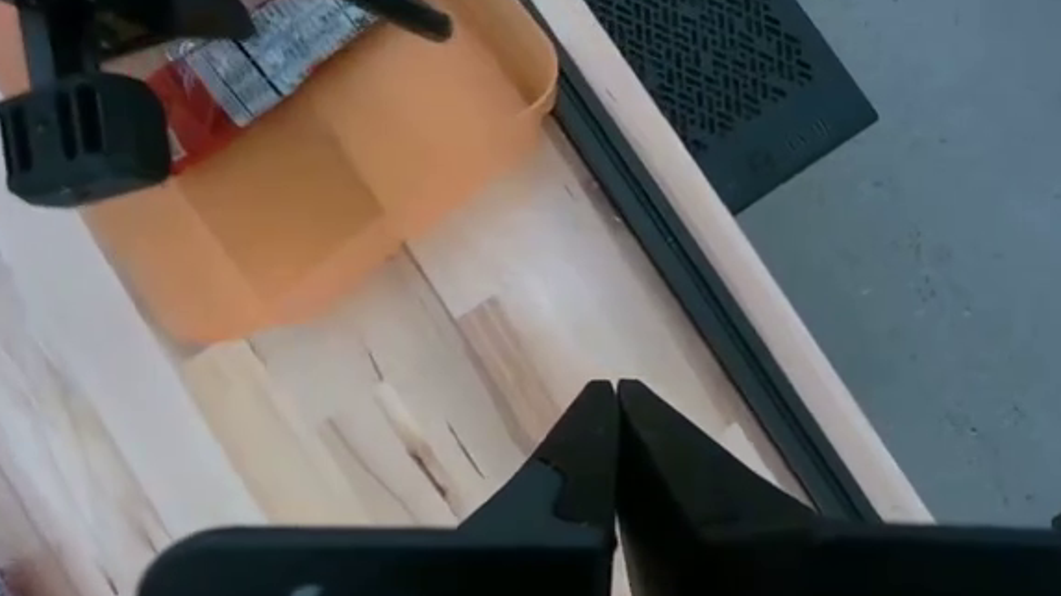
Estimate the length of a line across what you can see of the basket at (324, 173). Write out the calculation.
Real size ≈ 24.3 cm
Edge pixels: (142, 303), (535, 28)
Apparent size = √((535 - 142)² + (303 - 28)²) = 480 px
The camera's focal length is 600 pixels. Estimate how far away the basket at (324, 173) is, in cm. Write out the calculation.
Distance = focal length × real size / apparent size = 600 × 24.3 / 480 = 30.4 cm
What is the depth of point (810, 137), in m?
0.582
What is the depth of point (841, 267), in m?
1.120
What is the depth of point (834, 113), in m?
0.585
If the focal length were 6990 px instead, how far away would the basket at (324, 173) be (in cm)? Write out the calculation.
Distance = focal length × real size / apparent size = 6990 × 24.3 / 480 = 353.9 cm
